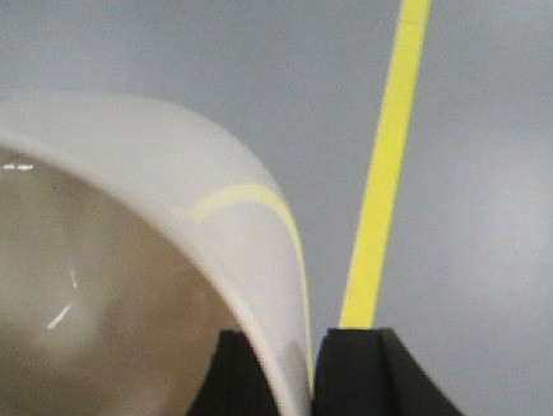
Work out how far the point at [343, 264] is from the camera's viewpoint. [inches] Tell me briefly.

Somewhere near 44.5 in.

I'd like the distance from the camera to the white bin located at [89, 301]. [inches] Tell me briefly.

Roughly 7.5 in from the viewpoint.

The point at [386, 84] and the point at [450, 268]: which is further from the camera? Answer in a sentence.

The point at [386, 84] is further away.

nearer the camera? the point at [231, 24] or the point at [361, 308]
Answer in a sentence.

The point at [361, 308] is in front.

